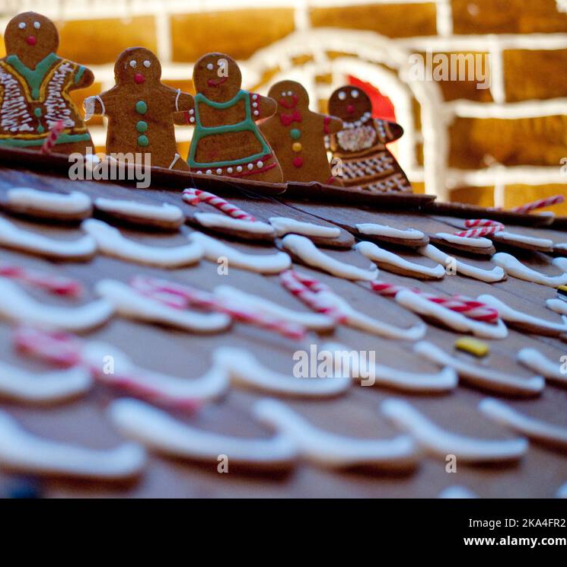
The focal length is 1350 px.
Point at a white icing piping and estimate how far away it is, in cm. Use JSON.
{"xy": [36, 448], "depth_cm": 76.7}
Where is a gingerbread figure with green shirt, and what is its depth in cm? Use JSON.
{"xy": [36, 90], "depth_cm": 126.5}
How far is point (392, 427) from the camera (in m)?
0.881
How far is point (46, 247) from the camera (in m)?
0.930
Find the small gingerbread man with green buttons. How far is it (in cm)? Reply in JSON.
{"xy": [140, 110], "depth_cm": 130.6}
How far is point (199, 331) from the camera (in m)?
0.907
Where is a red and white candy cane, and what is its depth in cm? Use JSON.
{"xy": [75, 356], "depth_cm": 83.0}
